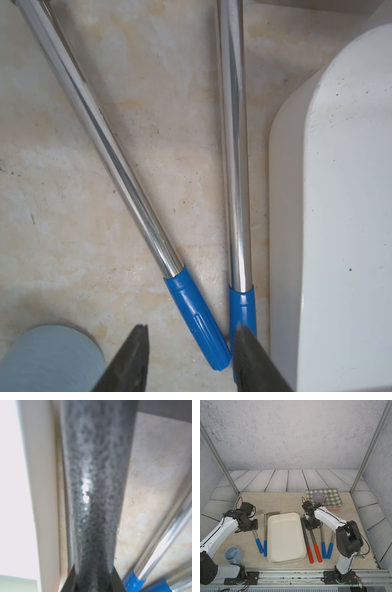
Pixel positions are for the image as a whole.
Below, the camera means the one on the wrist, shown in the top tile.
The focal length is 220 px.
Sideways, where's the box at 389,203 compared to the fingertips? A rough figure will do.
right: 203 mm
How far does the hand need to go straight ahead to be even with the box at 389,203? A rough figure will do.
128 mm
